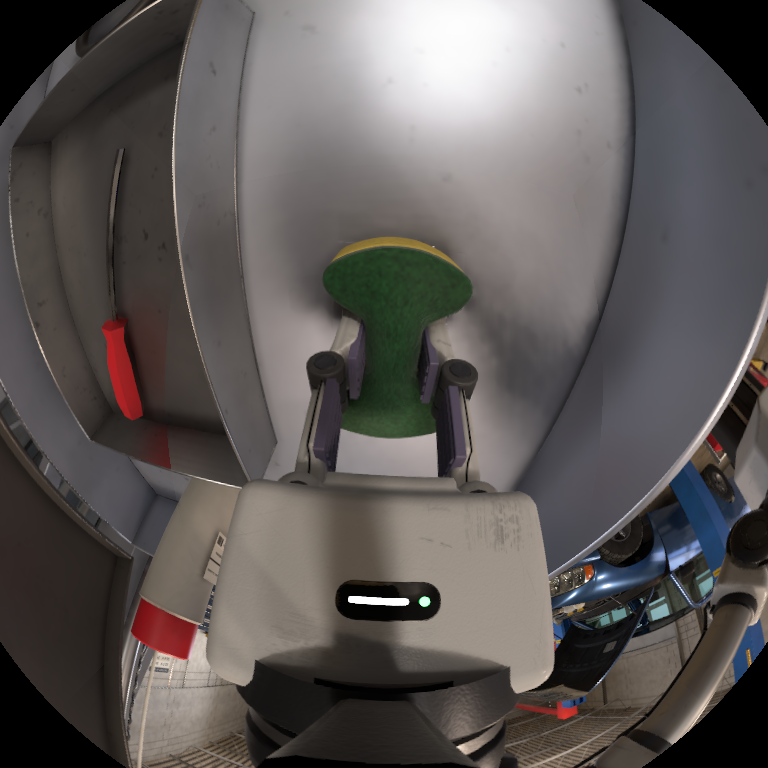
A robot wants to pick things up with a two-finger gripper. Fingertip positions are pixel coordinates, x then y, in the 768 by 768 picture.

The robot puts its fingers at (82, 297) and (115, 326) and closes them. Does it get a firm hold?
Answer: No

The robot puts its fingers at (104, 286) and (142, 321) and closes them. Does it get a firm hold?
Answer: Yes

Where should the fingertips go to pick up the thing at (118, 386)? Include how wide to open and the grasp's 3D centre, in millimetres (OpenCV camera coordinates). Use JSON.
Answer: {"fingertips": [[108, 312], [133, 316]], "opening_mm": 34, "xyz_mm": [-194, -51, 135]}

